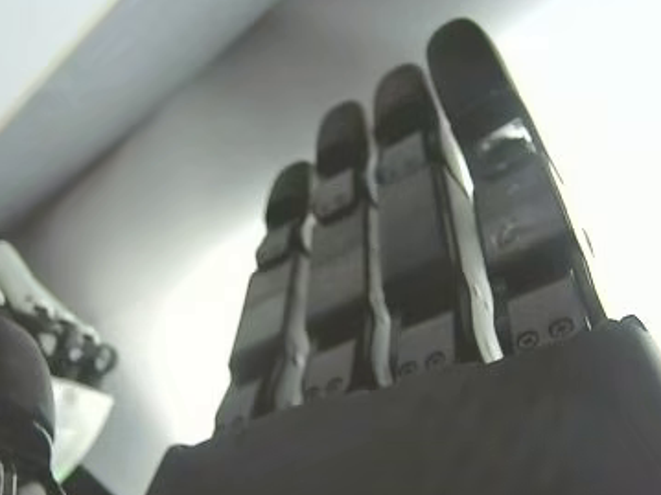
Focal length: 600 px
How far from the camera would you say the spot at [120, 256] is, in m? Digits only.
0.412

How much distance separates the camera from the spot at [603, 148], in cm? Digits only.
36.2

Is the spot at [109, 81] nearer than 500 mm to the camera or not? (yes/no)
Yes

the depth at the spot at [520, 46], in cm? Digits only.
35.8

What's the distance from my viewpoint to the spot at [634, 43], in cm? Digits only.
34.9

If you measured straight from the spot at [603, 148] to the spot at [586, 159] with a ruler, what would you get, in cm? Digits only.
1.0

